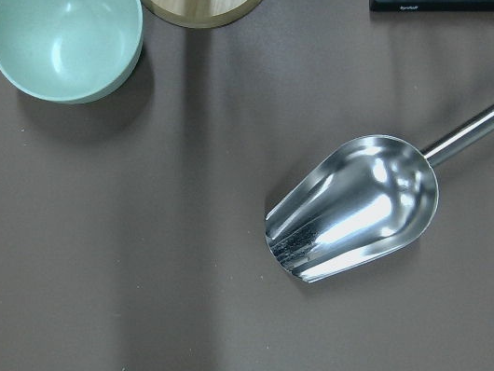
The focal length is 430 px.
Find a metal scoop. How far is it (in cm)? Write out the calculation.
Pixel: (367, 200)
Endpoints: (383, 135), (422, 232)
Span in pixels = √((422 - 383)² + (232 - 135)²) = 105 px
Actual span ≈ 8.7 cm
Distance from the camera = focal length · actual span / span in pixels = 430 · 8.7 / 105 = 35.6 cm
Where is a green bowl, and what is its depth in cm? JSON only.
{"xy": [67, 46], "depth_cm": 41.5}
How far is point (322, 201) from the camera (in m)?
0.374
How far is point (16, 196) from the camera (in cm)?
41.6
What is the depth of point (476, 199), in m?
0.390
